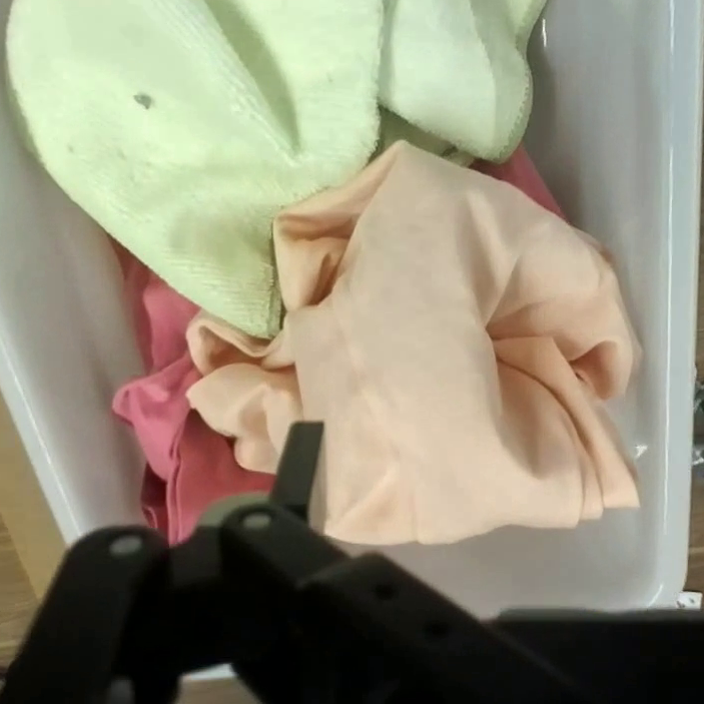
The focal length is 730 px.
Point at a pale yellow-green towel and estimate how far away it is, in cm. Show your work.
Pixel: (194, 89)
Endpoints: (39, 160), (367, 160)
Span in pixels = 367 - 39 = 328 px
Actual span ~ 12.8 cm
Distance from the camera = focal length * actual span / span in pixels = 730 * 12.8 / 328 = 28.5 cm
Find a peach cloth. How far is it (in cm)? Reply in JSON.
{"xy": [452, 349], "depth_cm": 25.2}
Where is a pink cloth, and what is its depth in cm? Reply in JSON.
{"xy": [194, 477], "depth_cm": 34.3}
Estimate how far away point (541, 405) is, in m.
0.268
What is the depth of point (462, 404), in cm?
25.2
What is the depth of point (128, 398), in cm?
33.1
